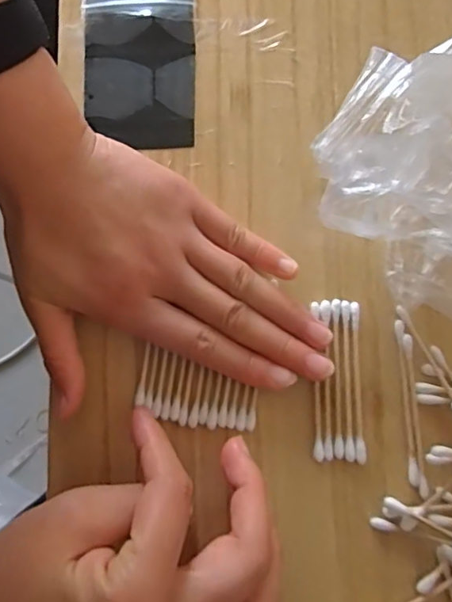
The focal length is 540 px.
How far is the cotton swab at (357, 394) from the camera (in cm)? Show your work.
Endpoints: (355, 302), (360, 465)
Physical size ≈ 7.7 cm
Apparent size = √((360 − 355)² + (465 − 302)²) = 163 px
Distance from the camera = focal length × physical size / apparent size = 540 × 7.7 / 163 = 25.5 cm
